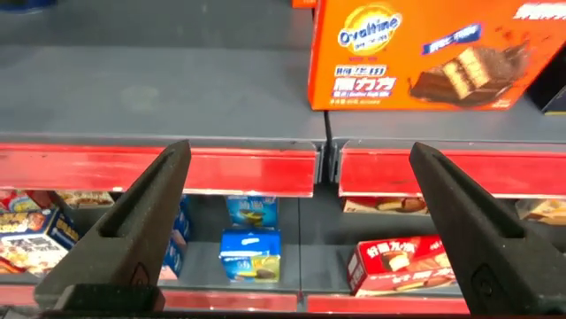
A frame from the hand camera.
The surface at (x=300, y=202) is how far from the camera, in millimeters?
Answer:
682 mm.
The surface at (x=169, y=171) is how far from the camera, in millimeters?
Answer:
99 mm.
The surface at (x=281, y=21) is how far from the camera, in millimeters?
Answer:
374 mm.
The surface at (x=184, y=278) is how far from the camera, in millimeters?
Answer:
564 mm.
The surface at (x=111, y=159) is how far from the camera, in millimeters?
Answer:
239 mm.
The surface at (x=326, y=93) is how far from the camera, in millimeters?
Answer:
246 mm.
